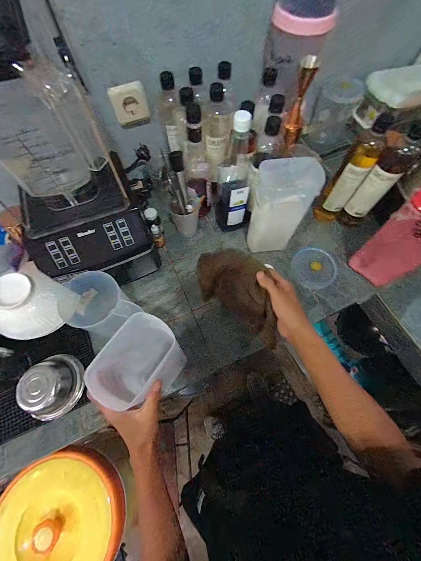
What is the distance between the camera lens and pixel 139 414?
1.071 ft

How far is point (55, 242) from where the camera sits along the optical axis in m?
0.437

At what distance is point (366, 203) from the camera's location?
0.610m

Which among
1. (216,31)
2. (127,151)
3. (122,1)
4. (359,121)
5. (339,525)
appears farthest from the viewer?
(359,121)

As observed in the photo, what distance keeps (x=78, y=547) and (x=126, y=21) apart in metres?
1.132

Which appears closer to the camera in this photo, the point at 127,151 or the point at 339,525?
the point at 339,525

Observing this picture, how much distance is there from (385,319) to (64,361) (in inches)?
30.85

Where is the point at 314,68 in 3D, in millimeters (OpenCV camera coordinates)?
(228, -463, 506)

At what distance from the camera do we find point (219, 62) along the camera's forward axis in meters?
0.535

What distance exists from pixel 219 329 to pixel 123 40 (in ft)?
2.119

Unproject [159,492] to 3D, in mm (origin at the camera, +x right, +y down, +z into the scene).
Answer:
(-76, 315, 344)

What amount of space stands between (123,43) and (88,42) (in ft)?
0.219

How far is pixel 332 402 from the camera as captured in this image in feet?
1.253

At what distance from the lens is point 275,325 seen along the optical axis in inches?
16.93

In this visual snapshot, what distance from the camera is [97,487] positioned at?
1.871 feet

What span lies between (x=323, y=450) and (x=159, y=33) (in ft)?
2.850

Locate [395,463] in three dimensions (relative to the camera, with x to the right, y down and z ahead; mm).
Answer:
(261, 259, 328)

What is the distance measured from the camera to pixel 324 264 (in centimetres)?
62.4

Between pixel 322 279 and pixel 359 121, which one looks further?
pixel 359 121

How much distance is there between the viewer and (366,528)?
349 millimetres

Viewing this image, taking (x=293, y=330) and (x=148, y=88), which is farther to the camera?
(x=148, y=88)

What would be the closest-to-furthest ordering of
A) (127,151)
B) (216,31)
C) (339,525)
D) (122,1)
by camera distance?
1. (339,525)
2. (122,1)
3. (216,31)
4. (127,151)

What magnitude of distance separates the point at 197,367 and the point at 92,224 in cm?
37.4
